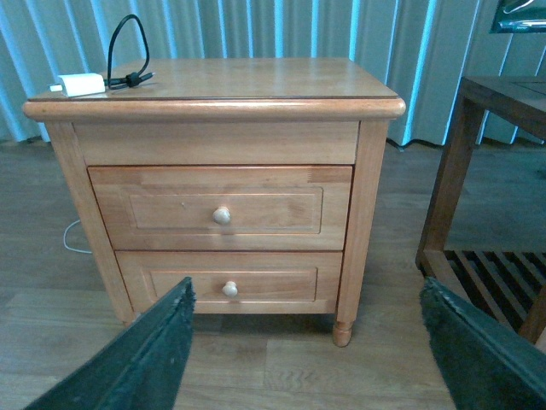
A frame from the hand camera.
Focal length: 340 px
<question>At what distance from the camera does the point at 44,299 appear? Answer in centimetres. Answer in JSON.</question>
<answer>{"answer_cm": 81.2}</answer>
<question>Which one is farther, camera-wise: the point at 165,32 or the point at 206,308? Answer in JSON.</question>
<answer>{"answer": "point at 165,32"}</answer>
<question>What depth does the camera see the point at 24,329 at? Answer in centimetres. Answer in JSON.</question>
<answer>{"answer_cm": 73.7}</answer>
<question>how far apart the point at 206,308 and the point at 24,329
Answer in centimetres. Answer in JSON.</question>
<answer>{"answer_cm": 44.5}</answer>
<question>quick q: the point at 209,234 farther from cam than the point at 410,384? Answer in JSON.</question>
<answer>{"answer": false}</answer>
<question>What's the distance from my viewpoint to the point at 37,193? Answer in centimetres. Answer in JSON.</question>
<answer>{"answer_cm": 129.9}</answer>
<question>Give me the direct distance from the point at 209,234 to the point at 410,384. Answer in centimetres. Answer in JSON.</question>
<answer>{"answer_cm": 46.5}</answer>
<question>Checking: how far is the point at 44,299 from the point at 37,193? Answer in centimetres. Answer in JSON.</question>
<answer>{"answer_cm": 66.6}</answer>
